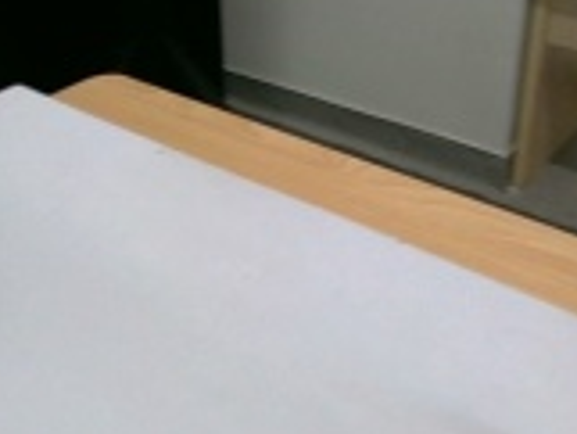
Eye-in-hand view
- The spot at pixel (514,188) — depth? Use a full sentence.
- The spot at pixel (514,188) appears at a camera distance of 165.7 cm.
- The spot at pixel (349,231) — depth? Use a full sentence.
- The spot at pixel (349,231) appears at a camera distance of 48.9 cm.
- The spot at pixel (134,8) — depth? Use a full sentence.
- The spot at pixel (134,8) appears at a camera distance of 151.3 cm.
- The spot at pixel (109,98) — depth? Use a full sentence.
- The spot at pixel (109,98) appears at a camera distance of 71.2 cm.
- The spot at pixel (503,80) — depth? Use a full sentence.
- The spot at pixel (503,80) appears at a camera distance of 155.0 cm.
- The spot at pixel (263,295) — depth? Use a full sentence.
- The spot at pixel (263,295) appears at a camera distance of 44.0 cm.
